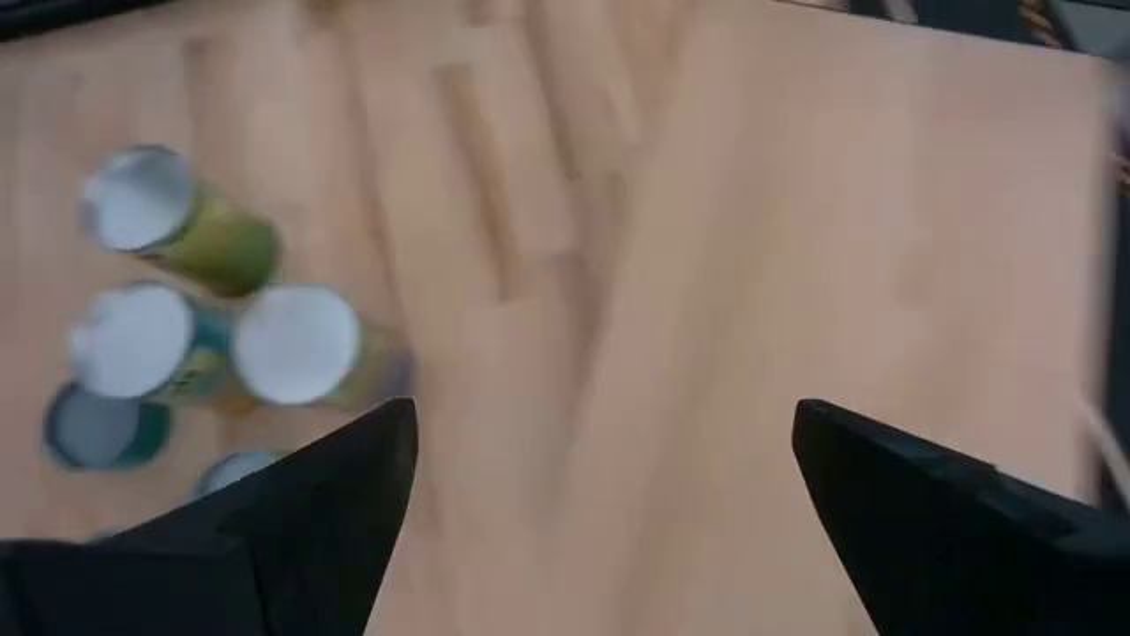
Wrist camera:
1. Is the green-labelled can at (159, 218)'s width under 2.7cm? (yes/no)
no
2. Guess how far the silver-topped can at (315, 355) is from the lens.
30.3cm
